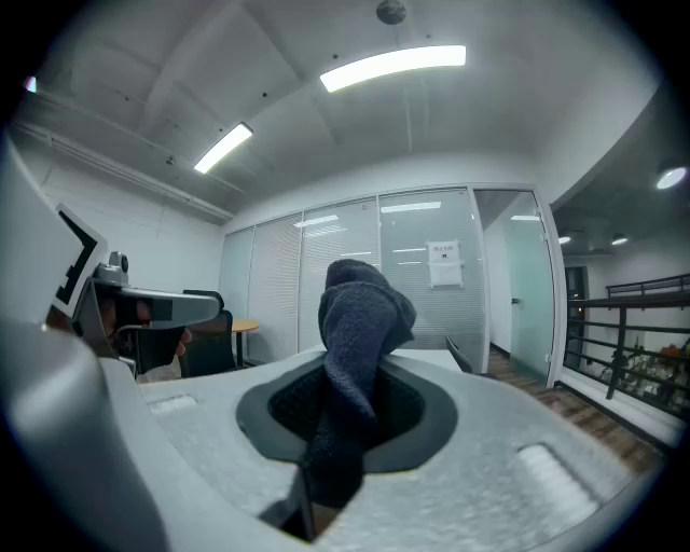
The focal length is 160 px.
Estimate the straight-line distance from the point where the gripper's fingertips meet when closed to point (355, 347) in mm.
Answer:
25

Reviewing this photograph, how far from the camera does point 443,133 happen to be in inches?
71.47

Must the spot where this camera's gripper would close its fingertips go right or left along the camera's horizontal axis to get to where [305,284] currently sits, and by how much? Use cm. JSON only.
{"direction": "left", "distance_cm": 57.4}

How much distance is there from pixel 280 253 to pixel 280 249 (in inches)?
2.90

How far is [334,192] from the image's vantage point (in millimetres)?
2320

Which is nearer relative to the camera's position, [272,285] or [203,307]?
[203,307]

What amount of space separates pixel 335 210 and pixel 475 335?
235.9 cm

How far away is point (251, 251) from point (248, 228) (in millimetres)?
576

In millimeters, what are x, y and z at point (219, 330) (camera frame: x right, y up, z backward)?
(-1027, -466, -1080)

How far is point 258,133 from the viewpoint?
2.089 m

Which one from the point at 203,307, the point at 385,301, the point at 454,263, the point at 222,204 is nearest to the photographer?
the point at 385,301

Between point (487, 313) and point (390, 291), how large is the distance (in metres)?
2.030

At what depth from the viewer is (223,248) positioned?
324.6 centimetres

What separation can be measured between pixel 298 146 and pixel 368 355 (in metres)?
3.493

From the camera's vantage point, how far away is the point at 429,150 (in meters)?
1.878

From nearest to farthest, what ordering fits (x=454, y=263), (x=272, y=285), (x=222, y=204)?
1. (x=454, y=263)
2. (x=272, y=285)
3. (x=222, y=204)

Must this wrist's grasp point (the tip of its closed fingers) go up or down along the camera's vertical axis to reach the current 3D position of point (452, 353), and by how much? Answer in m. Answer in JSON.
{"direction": "down", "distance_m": 0.532}

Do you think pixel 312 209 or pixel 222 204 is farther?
pixel 222 204

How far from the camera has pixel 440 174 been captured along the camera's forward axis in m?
1.794

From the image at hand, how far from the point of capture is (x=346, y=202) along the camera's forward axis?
7.295ft

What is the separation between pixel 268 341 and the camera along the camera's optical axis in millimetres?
2332

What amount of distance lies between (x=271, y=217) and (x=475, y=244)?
10.323 feet

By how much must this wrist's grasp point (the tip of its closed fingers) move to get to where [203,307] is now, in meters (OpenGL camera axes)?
(-1.040, -0.204, -0.846)

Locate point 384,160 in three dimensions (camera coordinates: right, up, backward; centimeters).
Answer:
(55.1, 166.6, -211.1)

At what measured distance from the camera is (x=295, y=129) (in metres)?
2.172

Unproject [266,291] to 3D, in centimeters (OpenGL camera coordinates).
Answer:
(-130.6, -31.1, -249.8)

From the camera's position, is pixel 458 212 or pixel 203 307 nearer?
pixel 203 307
